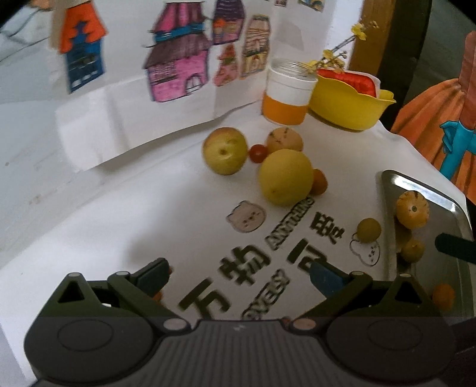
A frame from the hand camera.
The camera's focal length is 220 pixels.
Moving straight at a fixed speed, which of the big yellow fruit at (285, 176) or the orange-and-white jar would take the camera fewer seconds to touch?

the big yellow fruit

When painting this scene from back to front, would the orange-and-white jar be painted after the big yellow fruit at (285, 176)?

no

